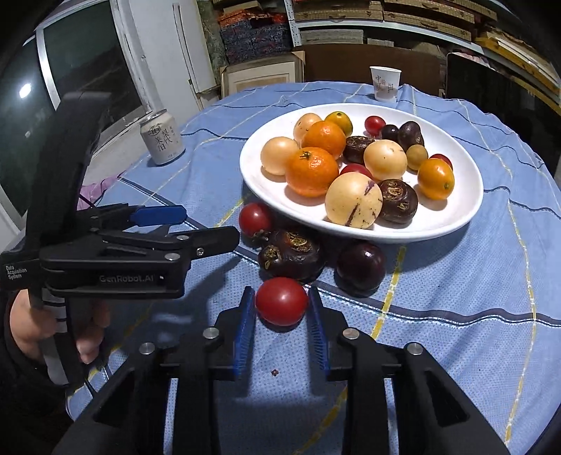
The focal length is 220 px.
the spot at pixel (x=265, y=421) distance from viewpoint:
3.5 in
the spot at pixel (x=278, y=61) or the spot at pixel (x=336, y=410) nearer camera:
The spot at pixel (x=336, y=410)
distance from camera to the spot at pixel (x=465, y=281):
4.5 in
the spot at pixel (x=376, y=83) distance from viewpoint:
14.1 in
